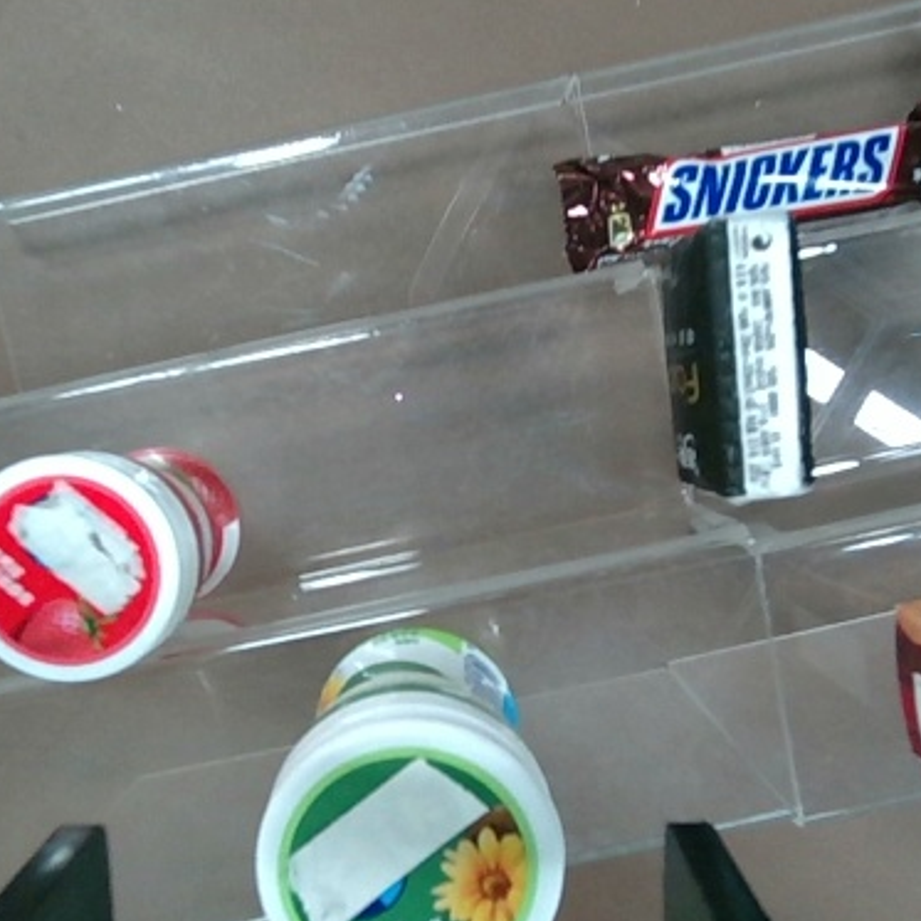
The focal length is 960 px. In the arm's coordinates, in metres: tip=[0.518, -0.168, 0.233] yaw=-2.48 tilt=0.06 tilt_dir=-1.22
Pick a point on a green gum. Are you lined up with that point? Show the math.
Green gum: at (408, 848)
Spot straight below the gripper: (394, 807)
Offset right in the image ≈ 0.002 m
Offset up in the image ≈ -0.007 m
Image right, in the arm's axes = (cos(yaw), sin(yaw)) = (cos(-2.48), sin(-2.48)) = (-0.789, -0.614)
Image up, in the arm's axes = (-sin(yaw), cos(yaw)) = (0.614, -0.789)
Move = offset right × image right + offset up × image up = 0.002 × (-0.789, -0.614) + (-0.007) × (0.614, -0.789) = (-0.006, 0.004) m
New position = tip + move = (0.518, -0.168) + (-0.006, 0.004) = (0.512, -0.164) m
Length of the move = √((-0.006)² + 0.004²) = 0.007 m
Lined up (within 0.02 m)? 0.007 < 0.02, so yes
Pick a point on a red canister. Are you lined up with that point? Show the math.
Red canister: at (70, 564)
Spot straight below the gripper: (394, 807)
Offset right in the image ≈ -0.078 m
Offset up in the image ≈ 0.037 m
Image right, in the arm's axes = (cos(yaw), sin(yaw)) = (cos(-2.48), sin(-2.48)) = (-0.789, -0.614)
Image up, in the arm's axes = (-sin(yaw), cos(yaw)) = (0.614, -0.789)
Move = offset right × image right + offset up × image up = -0.078 × (-0.789, -0.614) + 0.037 × (0.614, -0.789) = (0.084, 0.019) m
New position = tip + move = (0.518, -0.168) + (0.084, 0.019) = (0.602, -0.149) m
Length of the move = √(0.084² + 0.019²) = 0.086 m
Lined up (within 0.02 m)? 0.086 ≥ 0.02, so no
